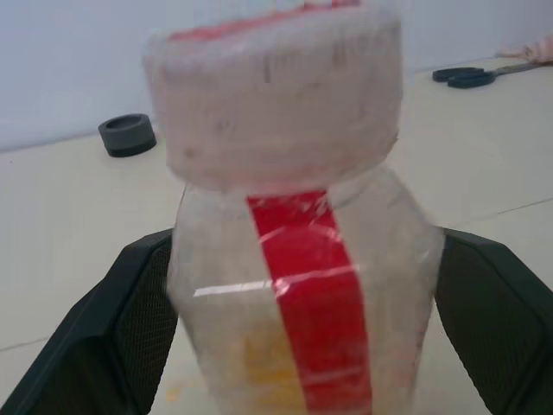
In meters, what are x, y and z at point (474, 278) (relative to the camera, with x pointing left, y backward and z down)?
(-0.042, -0.073, 0.016)

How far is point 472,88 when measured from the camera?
48.9cm

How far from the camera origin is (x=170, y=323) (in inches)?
3.13

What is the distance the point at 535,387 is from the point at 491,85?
54.2cm

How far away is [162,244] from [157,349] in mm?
23

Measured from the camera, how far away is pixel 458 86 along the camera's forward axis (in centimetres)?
49.0

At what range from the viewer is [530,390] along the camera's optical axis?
6.0 centimetres

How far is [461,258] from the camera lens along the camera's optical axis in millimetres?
78

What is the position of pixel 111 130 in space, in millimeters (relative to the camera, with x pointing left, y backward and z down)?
(198, -409, -88)

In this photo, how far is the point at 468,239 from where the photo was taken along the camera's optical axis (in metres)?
0.079

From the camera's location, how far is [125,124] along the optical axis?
442 mm

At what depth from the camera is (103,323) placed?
5.9 cm

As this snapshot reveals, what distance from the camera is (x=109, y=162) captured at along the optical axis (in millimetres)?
406

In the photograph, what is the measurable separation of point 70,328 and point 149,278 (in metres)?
0.016

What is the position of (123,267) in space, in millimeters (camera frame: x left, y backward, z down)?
(32, -71, 13)

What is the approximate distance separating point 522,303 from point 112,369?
0.074 m
